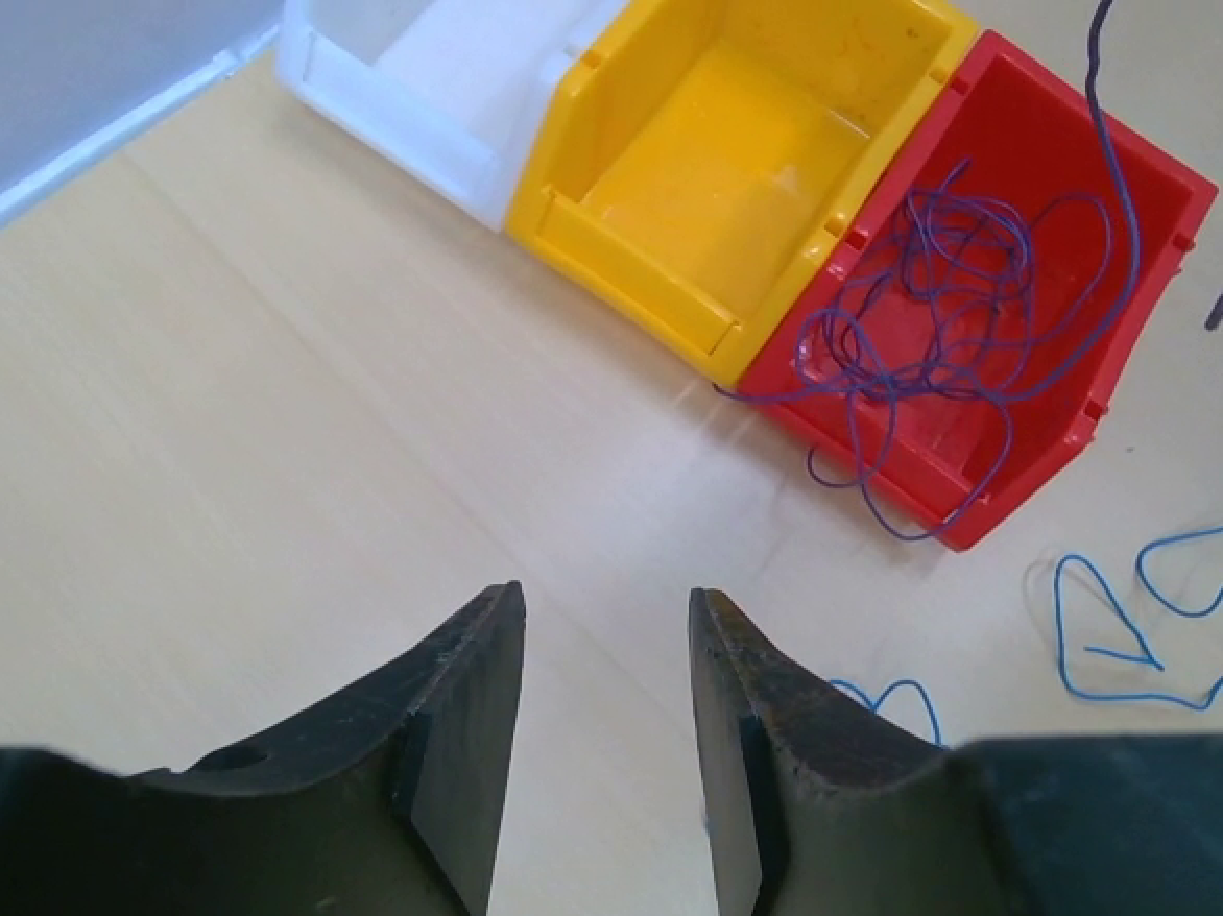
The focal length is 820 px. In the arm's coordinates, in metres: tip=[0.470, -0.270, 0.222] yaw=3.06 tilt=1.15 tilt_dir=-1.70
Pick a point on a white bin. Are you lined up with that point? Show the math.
White bin: at (437, 82)
Going straight down, the gripper lands at: (575, 674)
Offset right in the picture ~ -0.068 m
Offset up in the picture ~ 0.269 m
Picture right, in the arm's axes = (cos(yaw), sin(yaw)) = (cos(3.06), sin(3.06)) = (-0.997, 0.082)
Picture up, in the arm's axes = (-sin(yaw), cos(yaw)) = (-0.082, -0.997)
Move = offset right * picture right + offset up * picture up = -0.068 * (-0.997, 0.082) + 0.269 * (-0.082, -0.997) = (0.046, -0.274) m
Goal = tip + move = (0.470, -0.270) + (0.046, -0.274) = (0.516, -0.544) m
Length of the move = sqrt(0.046**2 + (-0.274)**2) = 0.278 m
Lined up (within 0.02 m)? 0.278 >= 0.02, so no
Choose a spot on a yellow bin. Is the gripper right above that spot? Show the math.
Yellow bin: at (721, 136)
Going straight down, the gripper lands at: (575, 674)
Offset right in the picture ~ 0.067 m
Offset up in the picture ~ 0.252 m
Picture right, in the arm's axes = (cos(yaw), sin(yaw)) = (cos(3.06), sin(3.06)) = (-0.997, 0.082)
Picture up, in the arm's axes = (-sin(yaw), cos(yaw)) = (-0.082, -0.997)
Move = offset right * picture right + offset up * picture up = 0.067 * (-0.997, 0.082) + 0.252 * (-0.082, -0.997) = (-0.087, -0.246) m
Goal = tip + move = (0.470, -0.270) + (-0.087, -0.246) = (0.383, -0.516) m
Length of the move = sqrt((-0.087)**2 + (-0.246)**2) = 0.261 m
Lined up (within 0.02 m)? 0.261 >= 0.02, so no
